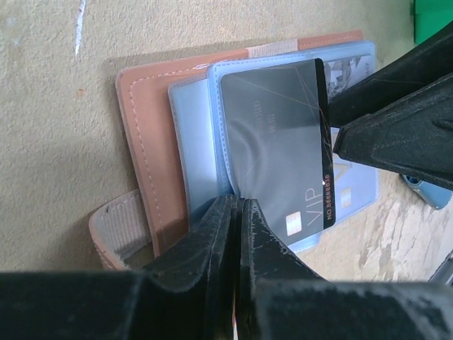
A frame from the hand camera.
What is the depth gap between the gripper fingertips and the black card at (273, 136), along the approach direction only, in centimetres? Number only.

2.3

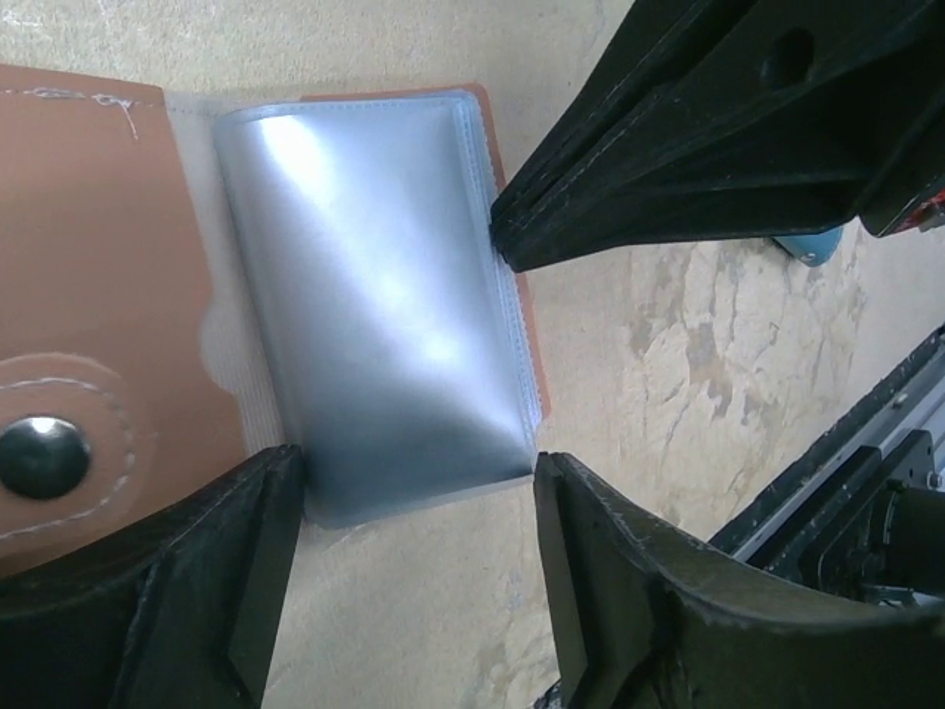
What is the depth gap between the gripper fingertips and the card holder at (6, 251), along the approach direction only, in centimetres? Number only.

1.3

